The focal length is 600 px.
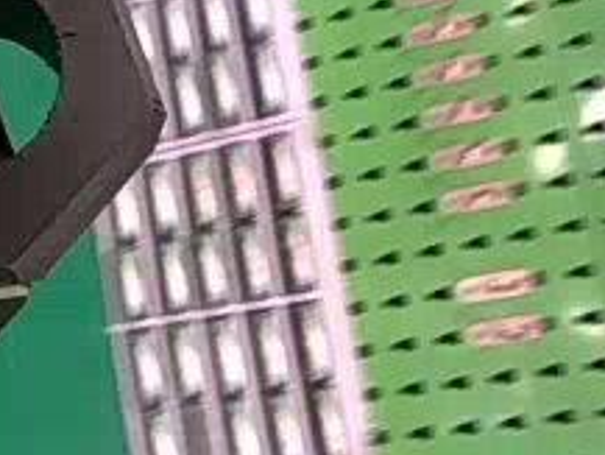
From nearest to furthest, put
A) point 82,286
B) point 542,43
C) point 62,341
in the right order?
1. point 62,341
2. point 82,286
3. point 542,43

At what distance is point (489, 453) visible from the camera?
674 mm

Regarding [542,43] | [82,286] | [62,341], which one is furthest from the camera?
[542,43]

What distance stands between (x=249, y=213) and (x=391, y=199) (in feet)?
0.668

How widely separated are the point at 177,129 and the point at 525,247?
0.398 metres

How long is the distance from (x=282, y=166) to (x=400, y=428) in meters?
0.336

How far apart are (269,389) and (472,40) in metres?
0.450

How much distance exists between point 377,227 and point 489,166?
14.2 cm

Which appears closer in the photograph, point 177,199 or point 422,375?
point 177,199

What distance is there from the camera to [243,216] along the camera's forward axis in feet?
1.888

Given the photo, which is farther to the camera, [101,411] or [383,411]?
[383,411]

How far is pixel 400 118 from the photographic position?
70.8cm

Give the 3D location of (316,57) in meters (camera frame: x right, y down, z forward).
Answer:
(0.016, -0.208, 0.732)

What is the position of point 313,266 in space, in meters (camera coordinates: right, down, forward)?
(0.009, 0.036, 0.564)

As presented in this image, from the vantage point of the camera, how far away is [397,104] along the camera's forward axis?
710 millimetres

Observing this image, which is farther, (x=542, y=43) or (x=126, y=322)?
(x=542, y=43)

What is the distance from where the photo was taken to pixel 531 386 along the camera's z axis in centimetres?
66.9

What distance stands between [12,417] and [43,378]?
48mm

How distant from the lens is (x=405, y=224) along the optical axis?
2.303 feet

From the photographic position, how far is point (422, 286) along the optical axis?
2.283ft

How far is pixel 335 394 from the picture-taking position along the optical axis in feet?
1.810

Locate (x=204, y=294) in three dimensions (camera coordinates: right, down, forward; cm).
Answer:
(-9.5, 6.4, 58.0)

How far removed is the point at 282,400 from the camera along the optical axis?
1.844ft
